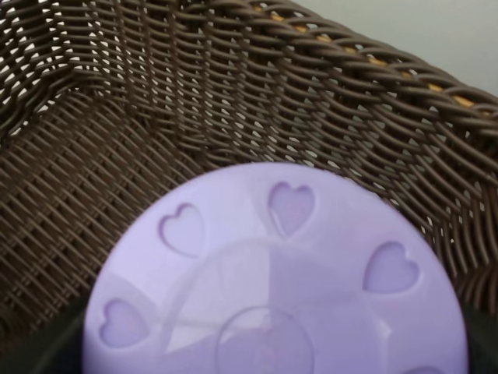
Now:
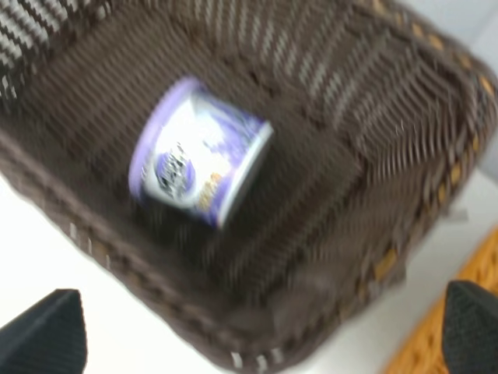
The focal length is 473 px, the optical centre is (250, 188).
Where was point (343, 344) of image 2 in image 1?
out of view
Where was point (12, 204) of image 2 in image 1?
out of view
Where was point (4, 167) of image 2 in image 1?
out of view
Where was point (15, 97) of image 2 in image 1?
out of view
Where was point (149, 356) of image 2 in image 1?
out of view
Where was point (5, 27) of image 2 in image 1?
out of view
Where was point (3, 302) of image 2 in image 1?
out of view
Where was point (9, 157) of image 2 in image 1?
out of view
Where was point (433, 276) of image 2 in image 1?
out of view
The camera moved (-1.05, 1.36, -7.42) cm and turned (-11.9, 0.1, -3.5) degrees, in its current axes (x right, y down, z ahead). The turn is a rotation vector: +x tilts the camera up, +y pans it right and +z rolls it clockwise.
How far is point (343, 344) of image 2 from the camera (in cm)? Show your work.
Match in image 1: out of view, so can't triangulate
Estimated depth ≈ 28.8 cm
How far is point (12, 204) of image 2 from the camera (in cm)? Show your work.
Match in image 1: out of view, so can't triangulate
Estimated depth ≈ 31.2 cm
